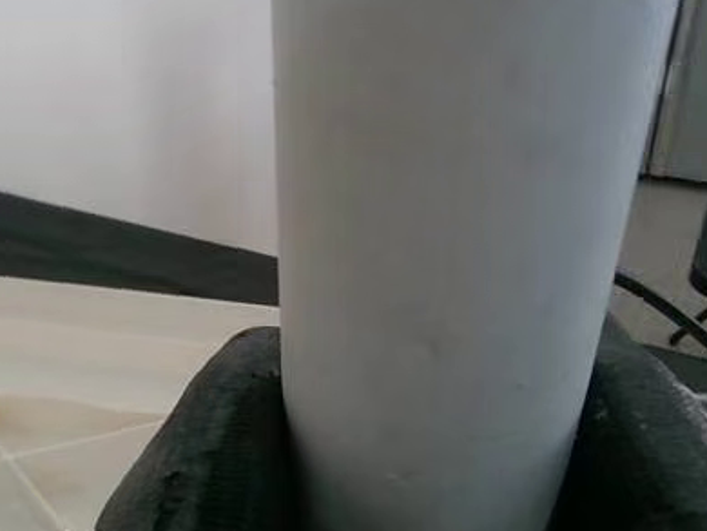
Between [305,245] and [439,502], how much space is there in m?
0.026

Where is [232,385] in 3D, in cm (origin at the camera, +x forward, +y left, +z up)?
(7.5, 1.2, -1.2)

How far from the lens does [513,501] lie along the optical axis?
6.8cm

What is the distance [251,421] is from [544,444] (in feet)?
0.090

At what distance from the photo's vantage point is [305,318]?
65 mm

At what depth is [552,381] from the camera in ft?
0.206

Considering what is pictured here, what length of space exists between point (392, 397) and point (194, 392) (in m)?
0.024

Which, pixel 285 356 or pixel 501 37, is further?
pixel 285 356

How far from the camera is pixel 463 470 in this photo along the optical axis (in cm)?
6.5

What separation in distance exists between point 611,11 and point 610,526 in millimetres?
43

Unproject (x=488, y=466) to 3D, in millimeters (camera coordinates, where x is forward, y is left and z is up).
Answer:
(65, -12, -18)

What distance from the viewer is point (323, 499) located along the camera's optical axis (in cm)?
7.2

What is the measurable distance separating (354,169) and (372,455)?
2.6 centimetres

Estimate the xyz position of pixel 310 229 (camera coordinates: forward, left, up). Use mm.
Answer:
(61, 3, 3)

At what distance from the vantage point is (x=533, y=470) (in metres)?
0.067

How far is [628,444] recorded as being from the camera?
0.214 feet

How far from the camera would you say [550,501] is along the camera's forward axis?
0.072 metres

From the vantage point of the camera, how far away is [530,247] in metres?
0.057
